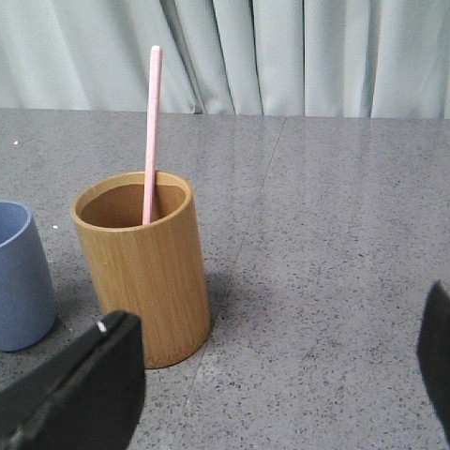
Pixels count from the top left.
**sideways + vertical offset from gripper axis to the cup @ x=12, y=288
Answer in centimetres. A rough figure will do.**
19 cm to the left and 10 cm down

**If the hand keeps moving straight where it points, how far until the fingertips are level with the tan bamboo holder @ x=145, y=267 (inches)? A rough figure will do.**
7 in

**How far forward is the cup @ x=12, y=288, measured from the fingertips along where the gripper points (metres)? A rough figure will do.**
0.20 m

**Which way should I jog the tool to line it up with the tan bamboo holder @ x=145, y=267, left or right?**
left

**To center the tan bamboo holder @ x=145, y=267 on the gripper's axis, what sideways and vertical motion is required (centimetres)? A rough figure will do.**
9 cm to the left and 7 cm down

